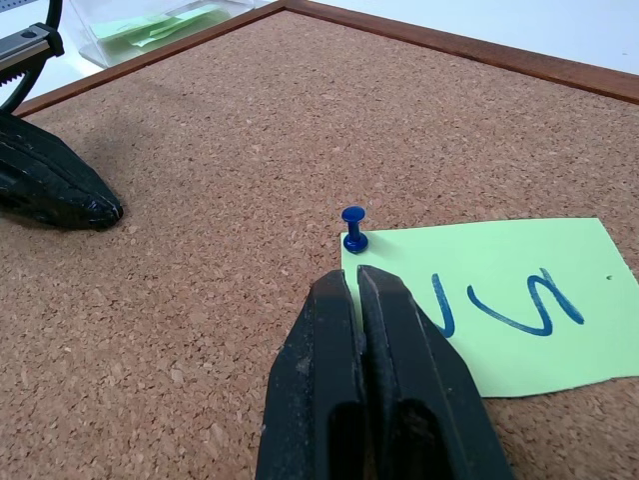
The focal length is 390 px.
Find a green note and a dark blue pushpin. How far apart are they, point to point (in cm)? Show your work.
Green note: at (499, 305), depth ≈ 10.2 cm
Dark blue pushpin: at (354, 228), depth ≈ 11.5 cm
Gap in the image plane ≈ 4.2 cm
Depth gap = 11.5 − 10.2 = 1.3 cm
Distance = √(gap in the image plane² + depth gap²) = √(4.2² + 1.3²) = 4.4 cm
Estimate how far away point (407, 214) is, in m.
0.130
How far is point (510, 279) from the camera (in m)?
0.107
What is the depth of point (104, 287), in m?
0.127
